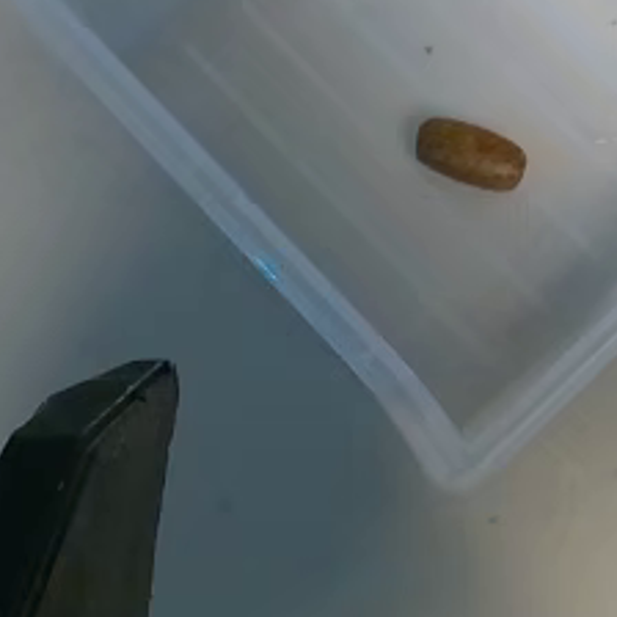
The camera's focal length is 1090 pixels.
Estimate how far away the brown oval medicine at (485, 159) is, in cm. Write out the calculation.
Real size ≈ 1.9 cm
Opposite edges: (417, 137), (525, 173)
Apparent size = √((525 − 417)² + (173 − 137)²) = 114 px
Distance from the camera = focal length × real size / apparent size = 1090 × 1.9 / 114 = 18.2 cm
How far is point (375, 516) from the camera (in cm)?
17.9
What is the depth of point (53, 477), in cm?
9.6
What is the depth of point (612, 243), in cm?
18.7
